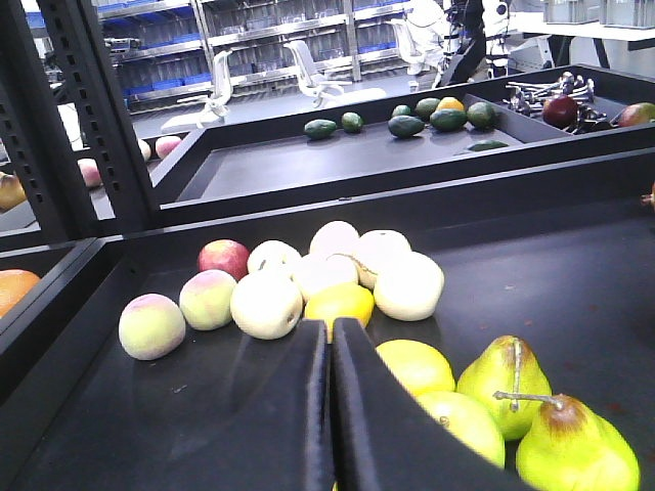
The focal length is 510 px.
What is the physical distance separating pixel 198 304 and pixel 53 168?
412 millimetres

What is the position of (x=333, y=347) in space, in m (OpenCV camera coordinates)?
(0.002, 0.024, 0.104)

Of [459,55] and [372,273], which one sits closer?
[372,273]

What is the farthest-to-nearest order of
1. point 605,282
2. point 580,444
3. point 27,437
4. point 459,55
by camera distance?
1. point 459,55
2. point 605,282
3. point 27,437
4. point 580,444

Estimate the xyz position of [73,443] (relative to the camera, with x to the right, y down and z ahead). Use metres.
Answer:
(-0.253, 0.215, 0.514)

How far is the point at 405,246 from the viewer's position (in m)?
0.663

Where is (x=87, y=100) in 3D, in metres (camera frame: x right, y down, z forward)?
(-0.358, -0.195, 0.771)

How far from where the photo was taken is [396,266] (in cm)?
59.2

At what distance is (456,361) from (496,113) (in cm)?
93.5

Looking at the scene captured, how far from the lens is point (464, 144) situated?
1221mm

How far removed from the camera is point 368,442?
0.069 metres

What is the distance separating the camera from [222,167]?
1391 mm

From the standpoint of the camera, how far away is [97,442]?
0.510m

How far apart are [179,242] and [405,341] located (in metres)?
0.477

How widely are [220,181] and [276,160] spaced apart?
182mm

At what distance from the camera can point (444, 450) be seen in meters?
0.068

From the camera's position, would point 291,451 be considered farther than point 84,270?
No

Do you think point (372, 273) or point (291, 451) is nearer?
point (291, 451)

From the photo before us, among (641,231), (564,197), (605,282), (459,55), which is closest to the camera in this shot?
(605,282)

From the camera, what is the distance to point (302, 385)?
3.37 inches

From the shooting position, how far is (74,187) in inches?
34.71

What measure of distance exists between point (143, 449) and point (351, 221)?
1.488 ft

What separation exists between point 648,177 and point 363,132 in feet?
2.742
